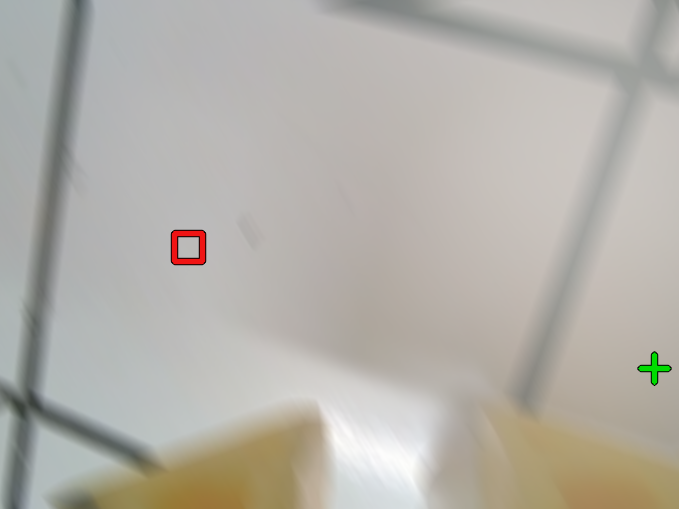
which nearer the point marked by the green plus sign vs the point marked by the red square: The point marked by the green plus sign
